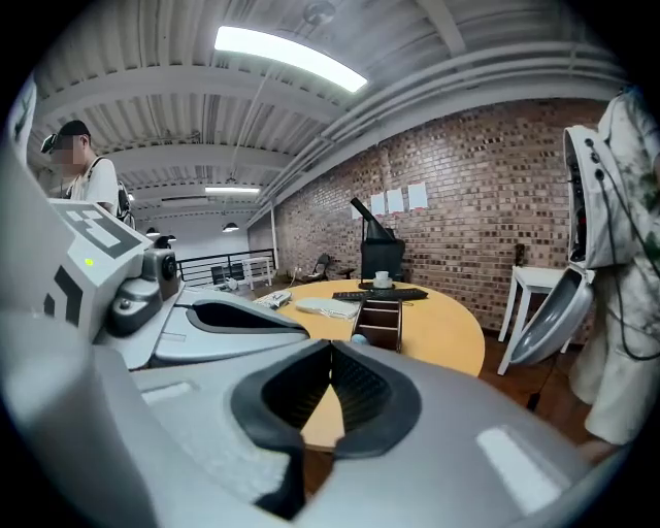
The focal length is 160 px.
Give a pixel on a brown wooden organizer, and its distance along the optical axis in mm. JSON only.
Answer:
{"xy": [381, 321], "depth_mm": 362}

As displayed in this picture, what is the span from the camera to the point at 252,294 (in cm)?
327.5

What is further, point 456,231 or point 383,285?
point 456,231

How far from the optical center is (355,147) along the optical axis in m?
2.126

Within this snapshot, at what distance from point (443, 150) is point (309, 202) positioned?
2.625 meters

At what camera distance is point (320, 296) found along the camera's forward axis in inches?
32.27

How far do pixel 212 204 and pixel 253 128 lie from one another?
3516mm

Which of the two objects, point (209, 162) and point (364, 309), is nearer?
point (364, 309)

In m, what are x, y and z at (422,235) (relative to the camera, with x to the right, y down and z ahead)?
(1.053, -0.320, 1.655)

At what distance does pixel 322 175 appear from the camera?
111.14 inches

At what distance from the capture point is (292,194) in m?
3.812

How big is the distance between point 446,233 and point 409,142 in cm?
119.7

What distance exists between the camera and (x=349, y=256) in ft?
8.647

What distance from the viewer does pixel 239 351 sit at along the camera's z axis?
0.076 m

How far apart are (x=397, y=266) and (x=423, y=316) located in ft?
3.879

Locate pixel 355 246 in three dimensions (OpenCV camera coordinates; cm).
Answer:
(37.6, -26.0, 249.5)

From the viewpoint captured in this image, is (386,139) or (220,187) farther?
(220,187)

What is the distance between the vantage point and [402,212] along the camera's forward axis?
1.795 meters
